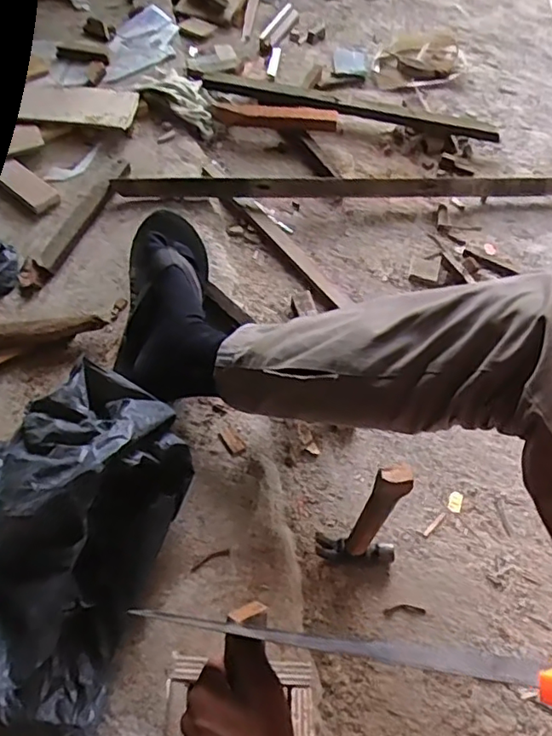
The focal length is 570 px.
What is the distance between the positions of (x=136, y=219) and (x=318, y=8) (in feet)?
2.710

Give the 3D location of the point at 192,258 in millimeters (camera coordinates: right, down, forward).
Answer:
(-116, -151, 791)

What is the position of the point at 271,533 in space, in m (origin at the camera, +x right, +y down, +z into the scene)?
(-0.005, 0.194, 0.672)

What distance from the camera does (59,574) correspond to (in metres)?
0.519

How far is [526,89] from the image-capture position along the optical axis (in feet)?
4.041

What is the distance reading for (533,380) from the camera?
0.447 meters

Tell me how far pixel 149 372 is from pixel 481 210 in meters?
0.662

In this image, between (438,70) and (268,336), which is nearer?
(268,336)

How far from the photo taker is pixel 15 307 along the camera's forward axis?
0.846 meters

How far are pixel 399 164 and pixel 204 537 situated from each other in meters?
0.795

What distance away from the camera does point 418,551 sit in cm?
69.0

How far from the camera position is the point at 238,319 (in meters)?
0.804

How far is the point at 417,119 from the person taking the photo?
1.100 m

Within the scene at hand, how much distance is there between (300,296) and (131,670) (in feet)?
1.784

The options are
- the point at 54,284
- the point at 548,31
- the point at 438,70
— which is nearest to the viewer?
the point at 54,284

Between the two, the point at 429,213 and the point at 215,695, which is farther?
the point at 429,213

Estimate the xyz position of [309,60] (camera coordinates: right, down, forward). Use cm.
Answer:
(7.4, -67.5, 126.3)

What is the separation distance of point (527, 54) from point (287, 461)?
1.168m

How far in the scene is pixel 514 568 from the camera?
26.76 inches

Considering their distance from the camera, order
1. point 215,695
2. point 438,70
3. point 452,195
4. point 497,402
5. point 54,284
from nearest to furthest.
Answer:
1. point 215,695
2. point 497,402
3. point 54,284
4. point 452,195
5. point 438,70

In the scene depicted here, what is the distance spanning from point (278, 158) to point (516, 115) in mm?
505

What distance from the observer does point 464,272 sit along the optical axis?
924 mm
